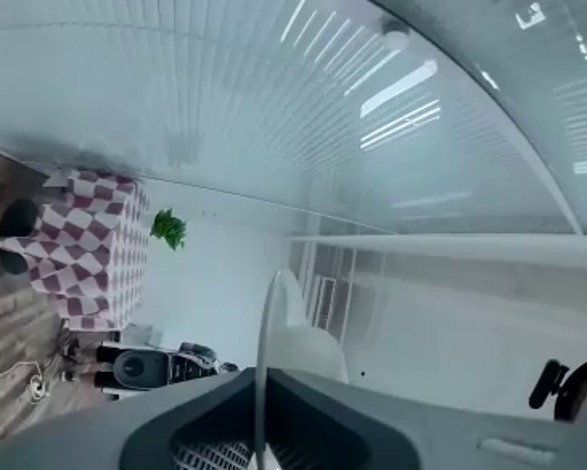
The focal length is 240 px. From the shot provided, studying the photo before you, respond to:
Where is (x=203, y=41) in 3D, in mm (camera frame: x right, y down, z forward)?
(-142, -333, 337)

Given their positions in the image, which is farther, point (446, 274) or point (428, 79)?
point (446, 274)

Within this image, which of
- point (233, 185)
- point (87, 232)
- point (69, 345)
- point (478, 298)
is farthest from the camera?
point (478, 298)

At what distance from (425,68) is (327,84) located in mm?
182

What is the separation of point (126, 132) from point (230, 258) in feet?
10.09

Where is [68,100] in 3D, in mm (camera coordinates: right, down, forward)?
(-586, -380, 448)

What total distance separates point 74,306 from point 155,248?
2595mm

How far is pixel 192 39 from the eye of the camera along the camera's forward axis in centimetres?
33.1

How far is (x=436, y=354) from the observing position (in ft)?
7.38

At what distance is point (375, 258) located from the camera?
3466 millimetres

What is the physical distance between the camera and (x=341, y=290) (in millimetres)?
3837

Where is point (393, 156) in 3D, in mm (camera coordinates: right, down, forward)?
(303, -237, 708)

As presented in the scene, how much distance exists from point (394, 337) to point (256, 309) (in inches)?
84.87

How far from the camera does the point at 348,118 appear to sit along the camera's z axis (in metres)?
0.55

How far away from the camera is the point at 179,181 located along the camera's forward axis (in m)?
1.24

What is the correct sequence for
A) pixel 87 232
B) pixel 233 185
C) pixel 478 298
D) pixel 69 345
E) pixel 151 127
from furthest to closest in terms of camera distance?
pixel 478 298
pixel 69 345
pixel 233 185
pixel 87 232
pixel 151 127

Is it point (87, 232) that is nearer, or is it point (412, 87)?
point (412, 87)

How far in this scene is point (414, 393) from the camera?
230.0 cm

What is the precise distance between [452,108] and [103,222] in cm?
120.4

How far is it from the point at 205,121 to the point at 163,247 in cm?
310.1

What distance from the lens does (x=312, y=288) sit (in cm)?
369.0

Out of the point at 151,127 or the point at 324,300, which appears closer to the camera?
the point at 151,127

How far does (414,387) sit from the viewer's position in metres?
2.33
